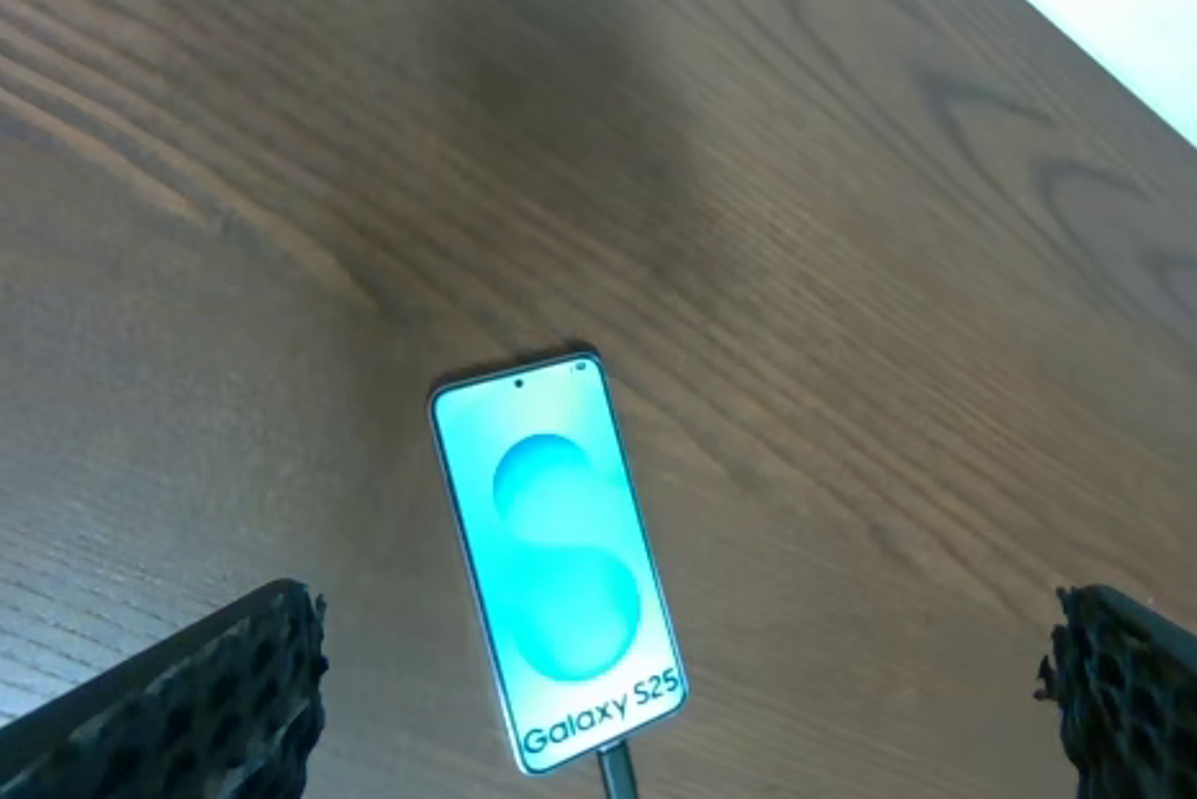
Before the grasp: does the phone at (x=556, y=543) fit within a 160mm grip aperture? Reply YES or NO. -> YES
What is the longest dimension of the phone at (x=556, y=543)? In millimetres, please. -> 146mm
